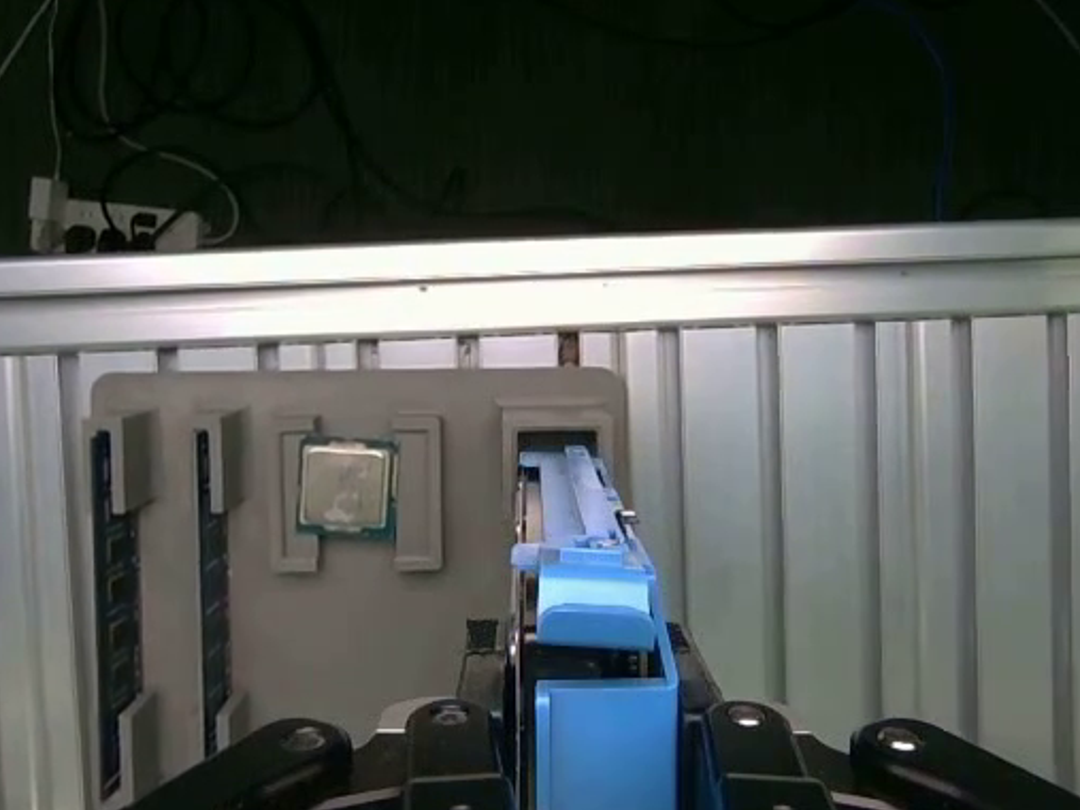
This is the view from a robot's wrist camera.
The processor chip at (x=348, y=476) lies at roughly 31.5 centimetres from the camera.
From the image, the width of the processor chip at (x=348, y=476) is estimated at 3.4 centimetres.
